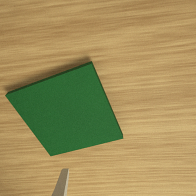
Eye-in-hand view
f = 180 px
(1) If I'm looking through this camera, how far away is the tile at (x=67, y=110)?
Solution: Roughly 21.1 centimetres.
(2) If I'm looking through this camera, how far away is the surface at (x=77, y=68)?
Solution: Roughly 18.3 centimetres.
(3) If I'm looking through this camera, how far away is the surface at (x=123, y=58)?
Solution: Roughly 18.4 centimetres.
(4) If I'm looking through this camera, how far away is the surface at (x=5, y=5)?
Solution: Roughly 16.2 centimetres.
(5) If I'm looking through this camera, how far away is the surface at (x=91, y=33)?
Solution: Roughly 17.2 centimetres.
